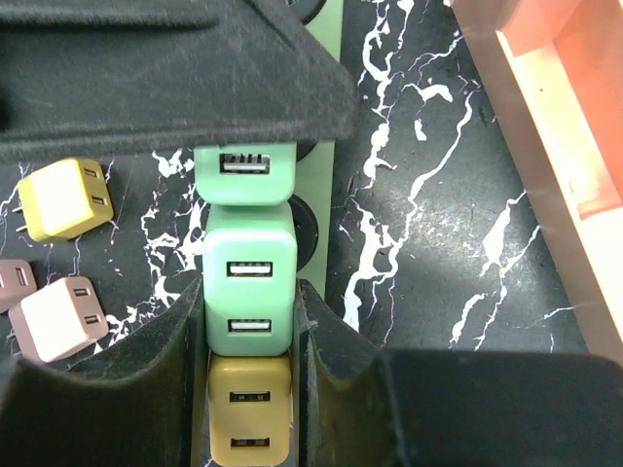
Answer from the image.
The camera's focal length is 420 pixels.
How far into the scene is the spot at (566,200), counting from the camera (cm)? No need to be exact.
Answer: Somewhere near 17cm.
How much distance separates the camera from the spot at (521,256) (cm)? No need to be exact.
Answer: About 21cm from the camera.
By how much does the camera's distance to the spot at (466,131) exceed its distance to the spot at (116,21) (cm)? No need to be exact.
Answer: The spot at (466,131) is farther by 14cm.
What depth does the camera see the spot at (52,244) at (cm)? No need to be exact.
Answer: Its depth is about 26cm.
